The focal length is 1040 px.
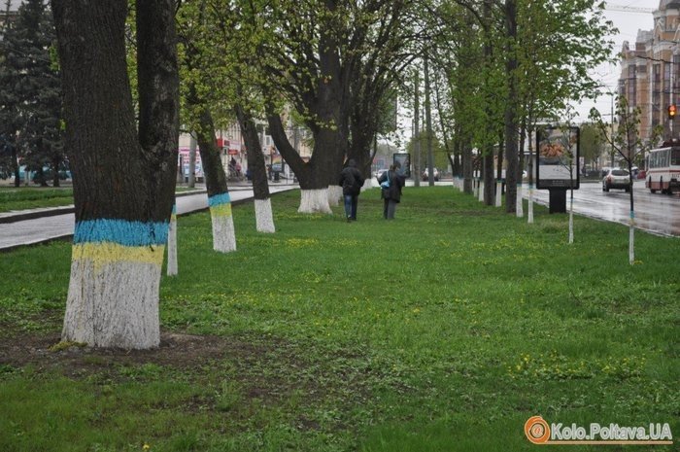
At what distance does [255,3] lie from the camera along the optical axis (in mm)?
17312

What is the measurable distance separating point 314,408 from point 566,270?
9186 mm

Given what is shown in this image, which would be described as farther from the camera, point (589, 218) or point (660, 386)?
point (589, 218)

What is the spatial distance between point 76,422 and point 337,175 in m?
33.9

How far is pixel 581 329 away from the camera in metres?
9.86

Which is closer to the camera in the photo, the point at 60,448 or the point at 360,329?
the point at 60,448

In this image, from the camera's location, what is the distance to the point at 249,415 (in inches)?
253

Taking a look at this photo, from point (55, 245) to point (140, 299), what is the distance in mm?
11179

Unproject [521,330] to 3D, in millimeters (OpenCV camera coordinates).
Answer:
(1698, 974, 9781)

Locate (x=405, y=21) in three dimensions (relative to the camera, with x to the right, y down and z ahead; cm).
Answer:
(243, -755, 3862)

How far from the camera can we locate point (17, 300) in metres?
11.5

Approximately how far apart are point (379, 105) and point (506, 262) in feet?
128

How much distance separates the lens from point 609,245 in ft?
63.9

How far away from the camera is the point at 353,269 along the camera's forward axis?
15438mm

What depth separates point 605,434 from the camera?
5887 mm

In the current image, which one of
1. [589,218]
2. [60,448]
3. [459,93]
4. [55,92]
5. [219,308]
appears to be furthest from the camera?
[55,92]

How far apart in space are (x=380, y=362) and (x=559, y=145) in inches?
942

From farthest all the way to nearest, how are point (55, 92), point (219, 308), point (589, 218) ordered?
point (55, 92)
point (589, 218)
point (219, 308)

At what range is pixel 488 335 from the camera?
9.44 metres

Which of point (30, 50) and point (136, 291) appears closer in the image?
point (136, 291)

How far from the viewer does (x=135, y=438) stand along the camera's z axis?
586 centimetres

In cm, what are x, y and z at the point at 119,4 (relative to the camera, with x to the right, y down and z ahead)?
(-180, -181, 853)

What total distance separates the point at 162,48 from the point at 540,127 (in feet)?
72.7
